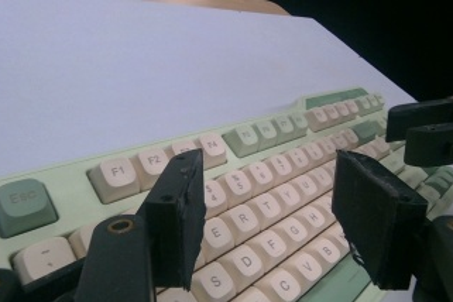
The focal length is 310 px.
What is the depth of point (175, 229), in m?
0.08
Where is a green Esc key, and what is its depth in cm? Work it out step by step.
Pixel: (23, 210)
Opposite edges: (13, 183), (29, 229)
Size in the image = √((29 - 13)² + (229 - 183)²) = 49 px
Physical size ≈ 1.9 cm
Depth = focal length × physical size / size in the image = 310 × 1.9 / 49 = 12.0 cm
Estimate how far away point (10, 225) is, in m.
0.11
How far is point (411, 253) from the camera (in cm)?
7.6
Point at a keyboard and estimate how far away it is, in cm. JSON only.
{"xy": [281, 285], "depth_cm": 14.1}
